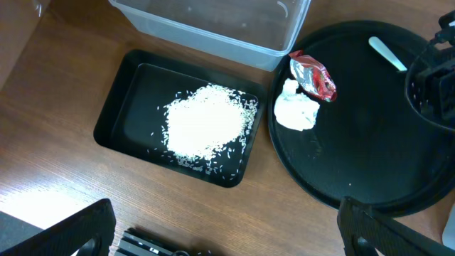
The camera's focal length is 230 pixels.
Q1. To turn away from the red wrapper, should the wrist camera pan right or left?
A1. Left.

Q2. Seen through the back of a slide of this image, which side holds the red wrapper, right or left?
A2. Left.

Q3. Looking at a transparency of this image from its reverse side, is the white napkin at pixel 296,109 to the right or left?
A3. Left.

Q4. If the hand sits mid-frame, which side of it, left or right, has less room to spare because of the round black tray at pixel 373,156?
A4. Right.

